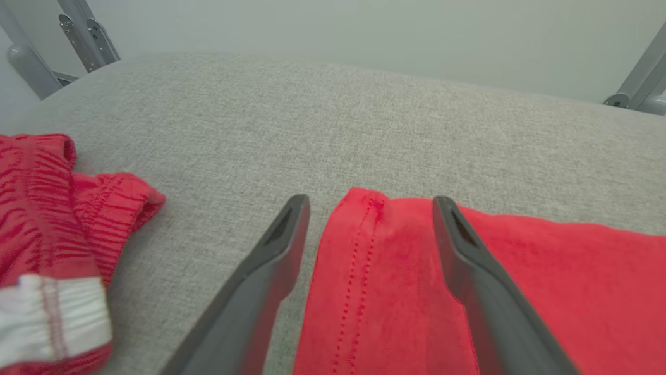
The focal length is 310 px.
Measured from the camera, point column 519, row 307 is 63 mm away.
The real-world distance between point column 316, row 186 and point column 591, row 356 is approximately 128 mm.
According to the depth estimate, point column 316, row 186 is 155 mm from the camera.
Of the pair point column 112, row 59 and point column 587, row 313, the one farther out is point column 112, row 59.
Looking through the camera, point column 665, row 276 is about 111 mm away.
